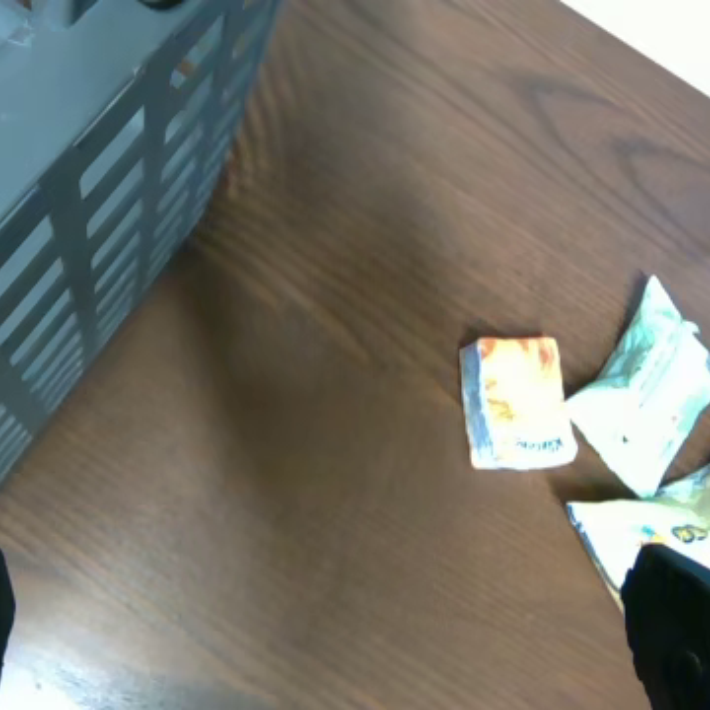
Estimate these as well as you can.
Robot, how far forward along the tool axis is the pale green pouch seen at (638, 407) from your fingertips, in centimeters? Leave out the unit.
25.1

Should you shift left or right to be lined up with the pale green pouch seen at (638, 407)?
right

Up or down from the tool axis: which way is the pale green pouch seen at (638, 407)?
down

